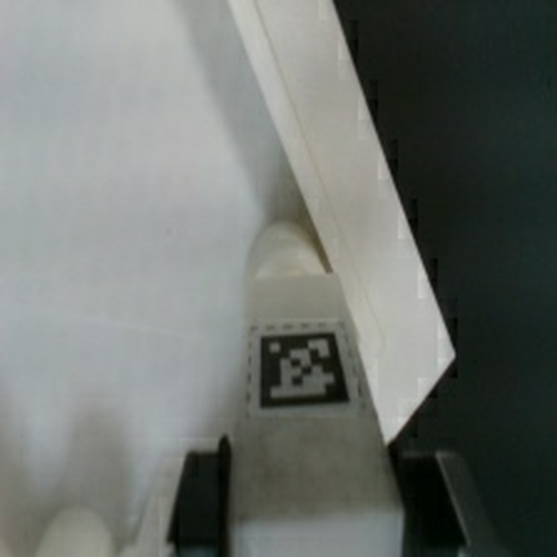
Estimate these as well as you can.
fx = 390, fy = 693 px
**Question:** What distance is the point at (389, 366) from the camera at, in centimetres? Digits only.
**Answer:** 15.0

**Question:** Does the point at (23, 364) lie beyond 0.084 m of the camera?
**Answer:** yep

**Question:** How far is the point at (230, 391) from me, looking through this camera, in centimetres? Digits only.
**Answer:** 17.3

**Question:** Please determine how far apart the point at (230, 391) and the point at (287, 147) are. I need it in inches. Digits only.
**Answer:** 2.8

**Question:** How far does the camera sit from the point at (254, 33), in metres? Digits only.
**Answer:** 0.127

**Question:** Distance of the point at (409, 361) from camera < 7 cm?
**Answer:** nope

